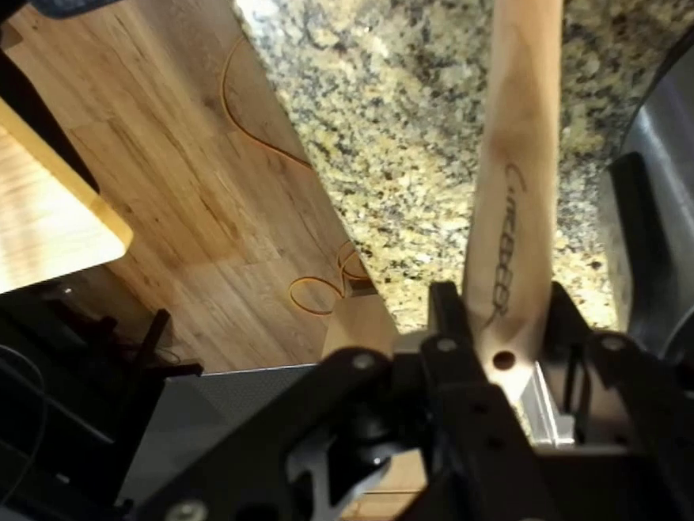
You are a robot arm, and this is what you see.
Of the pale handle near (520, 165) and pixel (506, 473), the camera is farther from the pale handle near (520, 165).
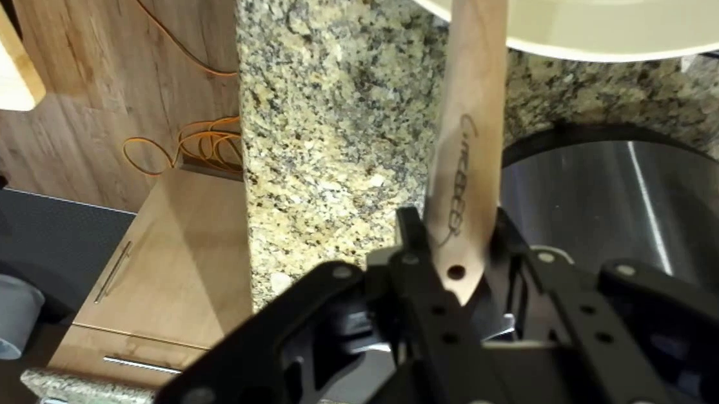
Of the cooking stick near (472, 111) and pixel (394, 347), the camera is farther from the cooking stick near (472, 111).
